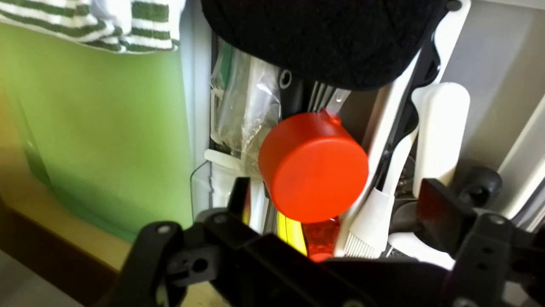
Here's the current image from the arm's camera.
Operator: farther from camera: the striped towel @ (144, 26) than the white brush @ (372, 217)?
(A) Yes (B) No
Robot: (B) No
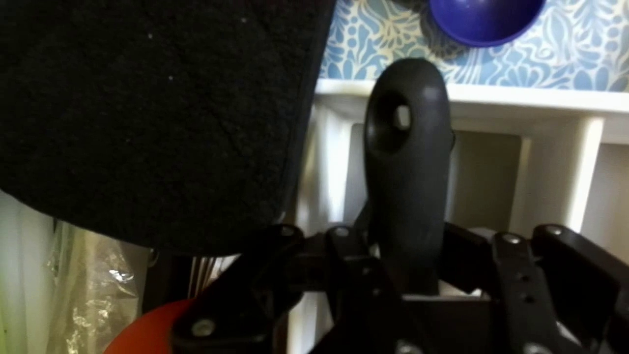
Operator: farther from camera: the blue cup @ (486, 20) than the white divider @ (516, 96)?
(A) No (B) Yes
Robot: (B) Yes
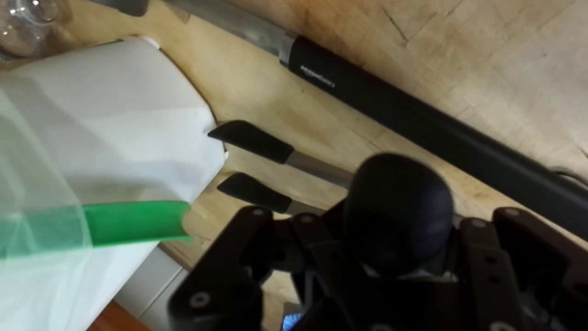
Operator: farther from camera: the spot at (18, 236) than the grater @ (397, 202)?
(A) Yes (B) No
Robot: (A) Yes
